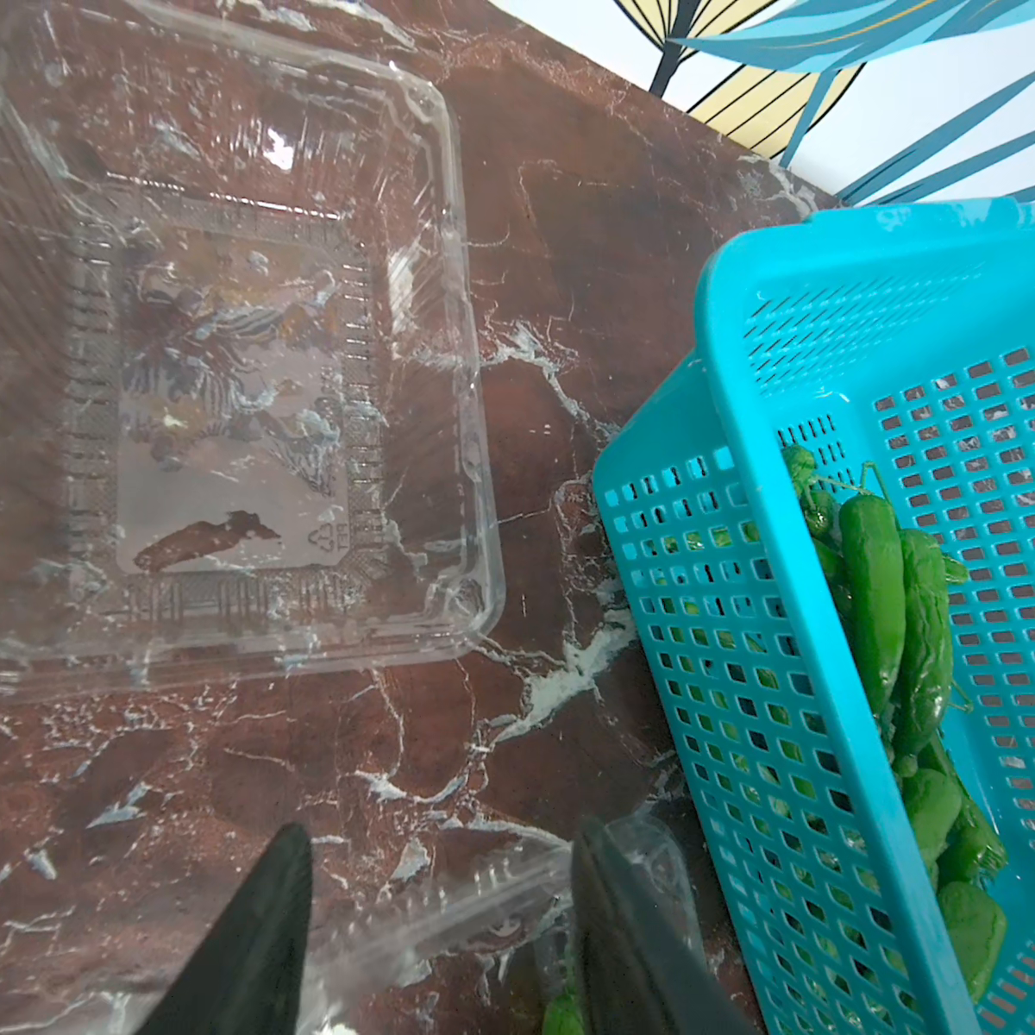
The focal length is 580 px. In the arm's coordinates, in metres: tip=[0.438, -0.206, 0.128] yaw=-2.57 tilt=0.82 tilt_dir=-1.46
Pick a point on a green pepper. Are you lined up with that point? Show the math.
Green pepper: at (874, 566)
Going straight down, the gripper lands at: (296, 756)
Offset right in the picture ≈ 0.237 m
Offset up in the picture ≈ 0.067 m
Picture right, in the arm's axes = (cos(yaw), sin(yaw)) = (cos(-2.57), sin(-2.57)) = (-0.841, -0.541)
Picture up, in the arm's axes = (-sin(yaw), cos(yaw)) = (0.541, -0.841)
Move = offset right * picture right + offset up * picture up = 0.237 * (-0.841, -0.541) + 0.067 * (0.541, -0.841) = (-0.163, -0.185) m
Goal = tip + move = (0.438, -0.206) + (-0.163, -0.185) = (0.275, -0.391) m
Distance to move = sqrt((-0.163)^2 + (-0.185)^2) = 0.247 m
Lined up (within 0.02 m)? 0.247 >= 0.02, so no
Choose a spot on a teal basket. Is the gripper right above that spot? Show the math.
Teal basket: at (919, 339)
Going straight down, the gripper lands at: (296, 756)
Offset right in the picture ≈ 0.299 m
Offset up in the picture ≈ 0.182 m
Picture right, in the arm's axes = (cos(yaw), sin(yaw)) = (cos(-2.57), sin(-2.57)) = (-0.841, -0.541)
Picture up, in the arm's axes = (-sin(yaw), cos(yaw)) = (0.541, -0.841)
Move = offset right * picture right + offset up * picture up = 0.299 * (-0.841, -0.541) + 0.182 * (0.541, -0.841) = (-0.153, -0.315) m
Goal = tip + move = (0.438, -0.206) + (-0.153, -0.315) = (0.285, -0.521) m
Distance to move = sqrt((-0.153)^2 + (-0.315)^2) = 0.350 m
Lined up (within 0.02 m)? 0.350 >= 0.02, so no
